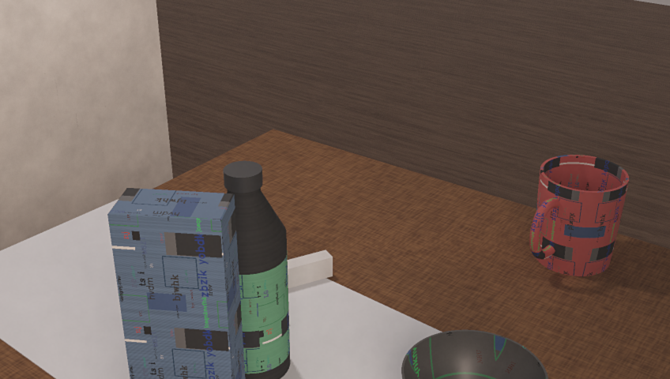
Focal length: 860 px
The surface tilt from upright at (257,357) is 0 degrees.
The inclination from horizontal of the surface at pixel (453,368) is 58 degrees.
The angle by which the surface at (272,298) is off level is 90 degrees.
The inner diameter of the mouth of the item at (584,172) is 8.1 cm.
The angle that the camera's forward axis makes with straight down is 63 degrees.
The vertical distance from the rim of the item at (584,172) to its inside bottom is 9.5 cm.
